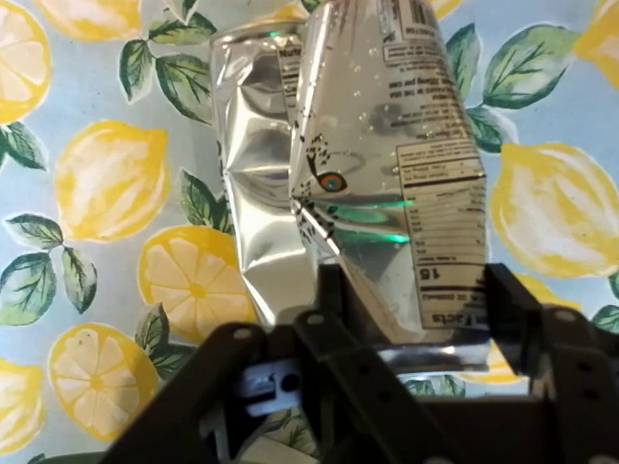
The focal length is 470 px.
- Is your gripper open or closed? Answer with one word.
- Open
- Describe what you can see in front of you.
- Crushed, shiny silver cans lie on a light blue surface patterned with yellow lemons and green leaves. The one on the right has a printed nutrition label facing up. Parts of your black gripper reach in from the bottom of the view.
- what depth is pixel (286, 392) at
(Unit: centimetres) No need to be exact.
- about 12 centimetres
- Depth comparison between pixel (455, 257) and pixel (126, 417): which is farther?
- pixel (126, 417)
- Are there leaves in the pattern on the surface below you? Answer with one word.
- Yes
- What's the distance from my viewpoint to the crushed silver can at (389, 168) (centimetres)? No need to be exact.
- about 16 centimetres
